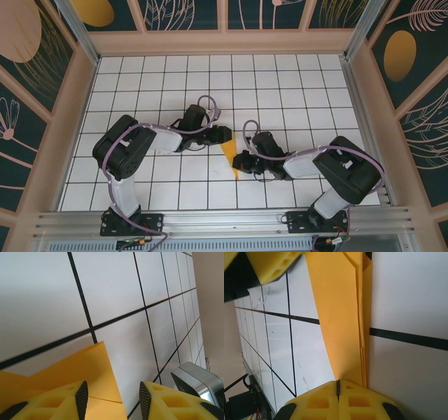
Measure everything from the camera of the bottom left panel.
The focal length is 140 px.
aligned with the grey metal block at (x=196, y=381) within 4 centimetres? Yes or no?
no
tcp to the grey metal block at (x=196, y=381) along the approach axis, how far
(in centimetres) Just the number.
2.0
